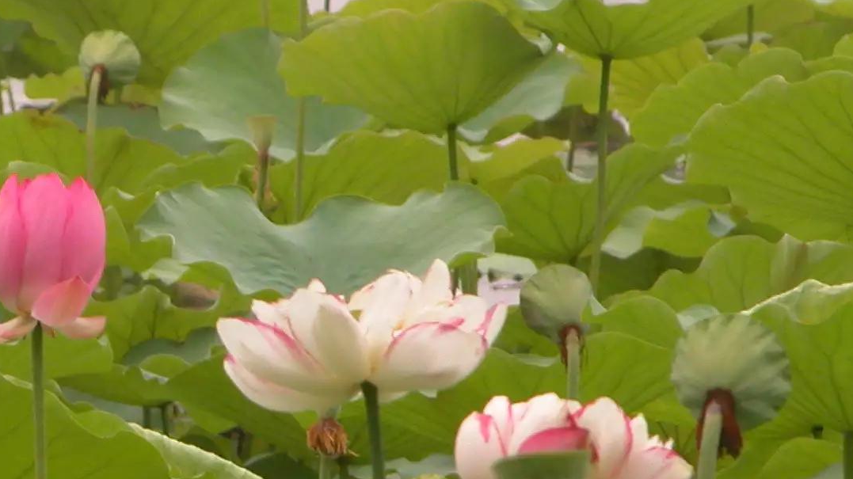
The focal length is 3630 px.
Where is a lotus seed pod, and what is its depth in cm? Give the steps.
Location: (731, 372)
Edges: (696, 324), (765, 421)
Apparent span = √((765 − 696)² + (421 − 324)²) = 119 px
Physical span ≈ 7.8 cm
Depth = focal length × physical span / apparent span = 3630 × 7.8 / 119 = 237.9 cm
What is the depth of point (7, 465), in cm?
317.8
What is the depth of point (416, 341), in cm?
253.0
